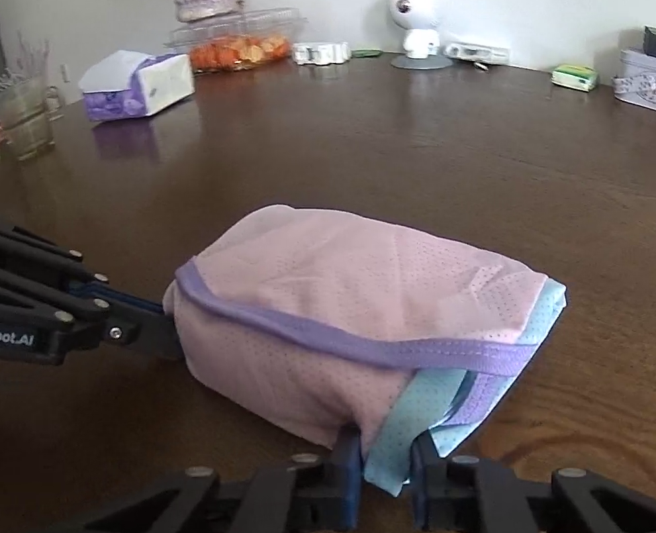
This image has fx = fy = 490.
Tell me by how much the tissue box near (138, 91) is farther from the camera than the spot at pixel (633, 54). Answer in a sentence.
Measured from the camera, the tissue box near (138, 91) sits behind the spot at pixel (633, 54) by 0.138 m.

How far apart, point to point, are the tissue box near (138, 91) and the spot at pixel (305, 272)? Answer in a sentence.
The distance of the tissue box near (138, 91) from the spot at pixel (305, 272) is about 0.550 m.

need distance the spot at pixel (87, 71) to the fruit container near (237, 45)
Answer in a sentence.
Measured point to point, the spot at pixel (87, 71) and the fruit container near (237, 45) are 0.273 m apart.

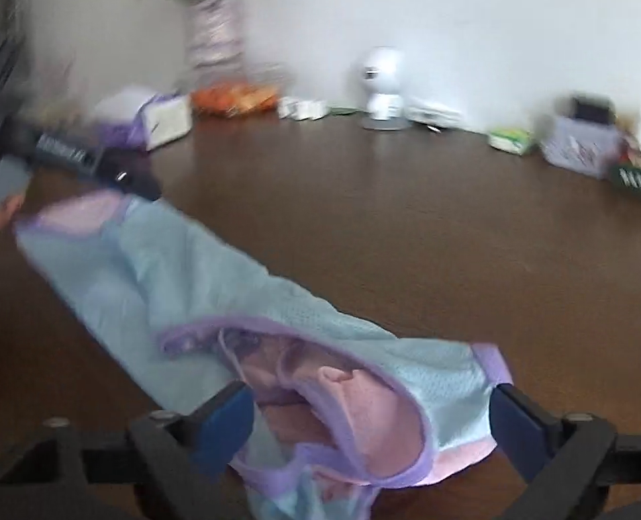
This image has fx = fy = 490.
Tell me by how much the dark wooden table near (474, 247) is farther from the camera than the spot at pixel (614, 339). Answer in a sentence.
Measured from the camera, the dark wooden table near (474, 247) sits behind the spot at pixel (614, 339) by 0.118 m.

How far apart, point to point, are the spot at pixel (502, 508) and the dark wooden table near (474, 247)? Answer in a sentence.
The distance of the spot at pixel (502, 508) from the dark wooden table near (474, 247) is about 0.261 m.

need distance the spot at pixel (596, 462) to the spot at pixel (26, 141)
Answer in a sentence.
Measured point to point, the spot at pixel (596, 462) and the spot at pixel (26, 141) are 0.347 m apart.

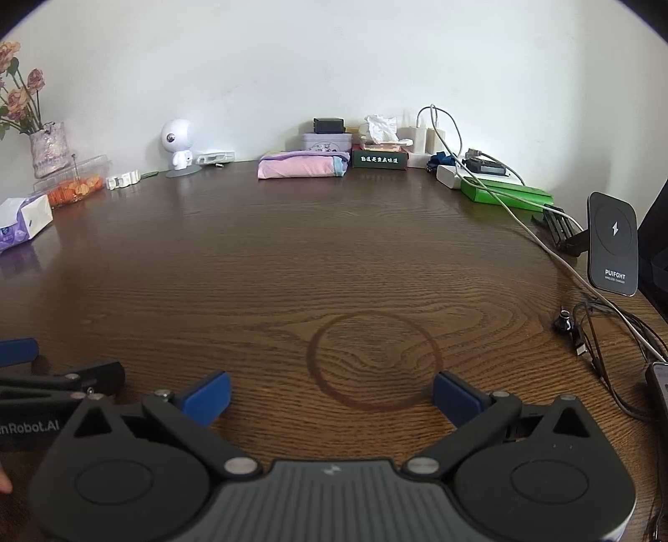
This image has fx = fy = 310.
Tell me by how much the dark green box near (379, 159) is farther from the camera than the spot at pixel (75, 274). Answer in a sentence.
Measured from the camera, the dark green box near (379, 159) sits behind the spot at pixel (75, 274) by 0.294 m.

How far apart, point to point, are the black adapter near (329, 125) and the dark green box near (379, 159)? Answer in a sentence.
The distance of the black adapter near (329, 125) from the dark green box near (379, 159) is about 0.128 m.

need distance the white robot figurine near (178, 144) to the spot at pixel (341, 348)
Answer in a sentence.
Measured point to point, the white robot figurine near (178, 144) and the spot at pixel (341, 348) are 0.625 m apart.

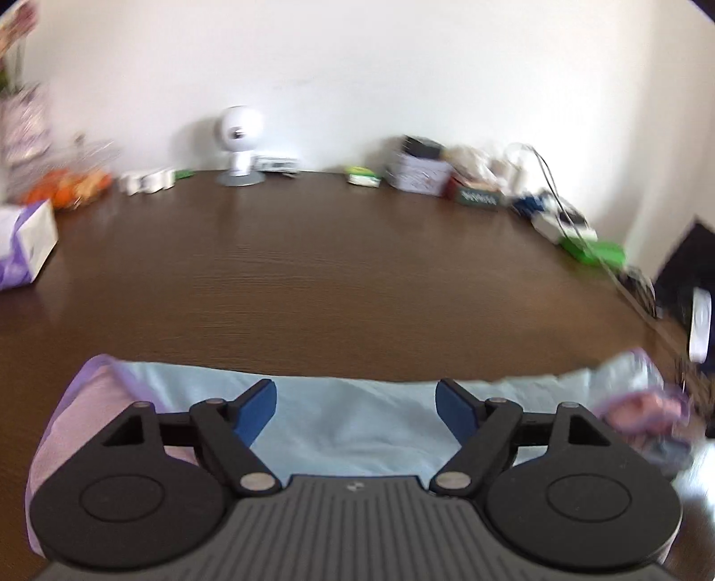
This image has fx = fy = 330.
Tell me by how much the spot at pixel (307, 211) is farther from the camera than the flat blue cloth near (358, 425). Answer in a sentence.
Measured from the camera, the spot at pixel (307, 211) sits behind the flat blue cloth near (358, 425) by 0.256 m.

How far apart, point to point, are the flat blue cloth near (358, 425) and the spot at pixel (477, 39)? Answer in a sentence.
The distance of the flat blue cloth near (358, 425) from the spot at pixel (477, 39) is about 0.702 m.

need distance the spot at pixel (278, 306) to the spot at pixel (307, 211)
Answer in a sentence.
Measured point to point, the spot at pixel (278, 306) and the spot at pixel (307, 211) are 0.215 m apart.

